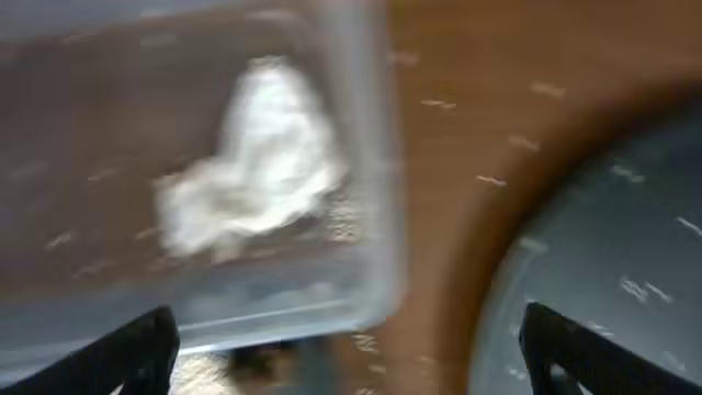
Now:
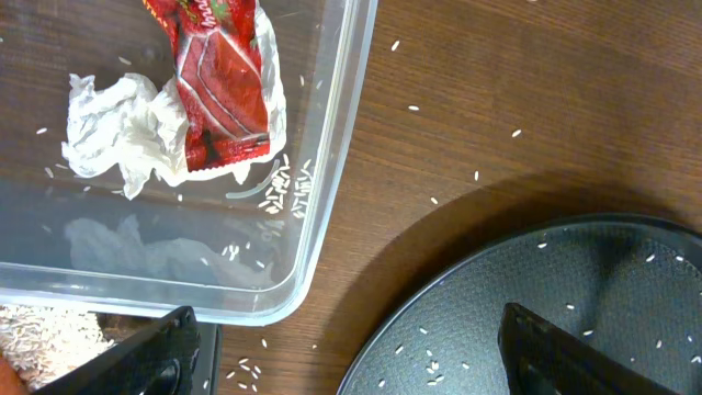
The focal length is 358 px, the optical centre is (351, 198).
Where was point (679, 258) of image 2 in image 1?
out of view
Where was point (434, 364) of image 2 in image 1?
hidden
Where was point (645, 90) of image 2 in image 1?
out of view
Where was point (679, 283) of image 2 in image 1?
out of view
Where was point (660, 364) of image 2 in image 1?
out of view
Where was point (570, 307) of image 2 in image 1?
out of view
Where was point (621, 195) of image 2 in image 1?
out of view
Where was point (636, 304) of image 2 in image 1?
out of view
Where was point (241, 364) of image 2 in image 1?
out of view
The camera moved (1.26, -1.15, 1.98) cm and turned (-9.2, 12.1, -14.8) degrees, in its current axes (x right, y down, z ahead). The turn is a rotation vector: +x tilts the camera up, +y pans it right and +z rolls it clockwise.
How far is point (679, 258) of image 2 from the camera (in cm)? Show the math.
Same point in image 1: out of view, so can't triangulate
Estimated depth ~ 26.6 cm
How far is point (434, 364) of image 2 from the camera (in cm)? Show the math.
Same point in image 1: hidden, so can't triangulate
Estimated depth ~ 26.0 cm
